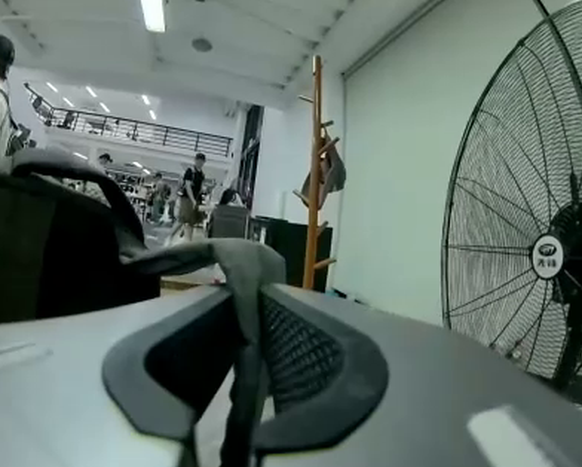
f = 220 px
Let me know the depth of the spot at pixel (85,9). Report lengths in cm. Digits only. 92
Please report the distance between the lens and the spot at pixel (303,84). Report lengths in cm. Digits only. 240
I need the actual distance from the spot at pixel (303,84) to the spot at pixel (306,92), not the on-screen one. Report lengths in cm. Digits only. 15
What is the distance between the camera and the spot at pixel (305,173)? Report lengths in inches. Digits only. 92
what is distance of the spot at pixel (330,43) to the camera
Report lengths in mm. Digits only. 1709
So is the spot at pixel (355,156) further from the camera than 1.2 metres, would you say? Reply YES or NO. YES
